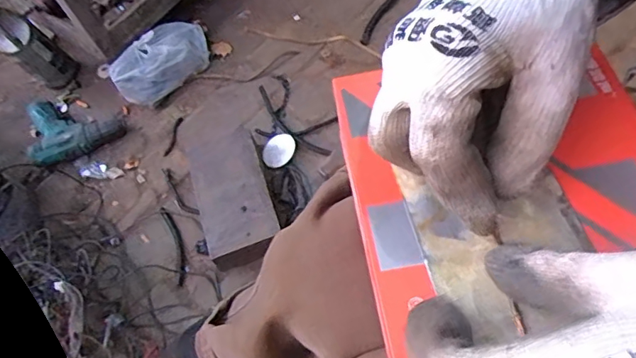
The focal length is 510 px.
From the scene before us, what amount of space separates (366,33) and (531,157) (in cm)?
84.8

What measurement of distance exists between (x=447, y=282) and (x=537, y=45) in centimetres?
10.7

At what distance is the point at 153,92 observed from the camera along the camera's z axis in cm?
96.2

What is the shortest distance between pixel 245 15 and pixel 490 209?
0.98m

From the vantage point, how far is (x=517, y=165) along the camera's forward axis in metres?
0.22

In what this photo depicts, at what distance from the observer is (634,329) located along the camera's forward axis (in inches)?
6.07

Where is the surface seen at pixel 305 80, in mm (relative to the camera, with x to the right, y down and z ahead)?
(-24, -192, 1002)

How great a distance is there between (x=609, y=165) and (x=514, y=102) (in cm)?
7.3

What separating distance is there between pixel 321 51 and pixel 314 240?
76.5cm

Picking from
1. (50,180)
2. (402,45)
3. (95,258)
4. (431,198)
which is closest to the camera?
(402,45)

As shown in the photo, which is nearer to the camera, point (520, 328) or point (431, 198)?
point (520, 328)

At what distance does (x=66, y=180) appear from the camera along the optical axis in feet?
3.06

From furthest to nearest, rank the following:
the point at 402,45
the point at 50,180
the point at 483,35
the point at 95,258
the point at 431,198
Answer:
the point at 50,180, the point at 95,258, the point at 431,198, the point at 402,45, the point at 483,35

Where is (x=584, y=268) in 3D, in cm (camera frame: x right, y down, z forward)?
(9.8, 3.3, 18.8)

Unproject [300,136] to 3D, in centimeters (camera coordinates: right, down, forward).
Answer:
(-3.1, -7.7, 92.4)

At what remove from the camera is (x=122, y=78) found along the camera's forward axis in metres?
0.94

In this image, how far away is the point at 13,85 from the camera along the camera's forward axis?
1045 millimetres

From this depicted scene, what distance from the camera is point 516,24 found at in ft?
0.67

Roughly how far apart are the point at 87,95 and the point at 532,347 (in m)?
1.03

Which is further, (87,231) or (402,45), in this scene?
(87,231)

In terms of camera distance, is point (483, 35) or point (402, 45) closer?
point (483, 35)

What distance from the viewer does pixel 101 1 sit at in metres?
0.97

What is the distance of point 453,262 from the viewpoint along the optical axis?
0.23 metres
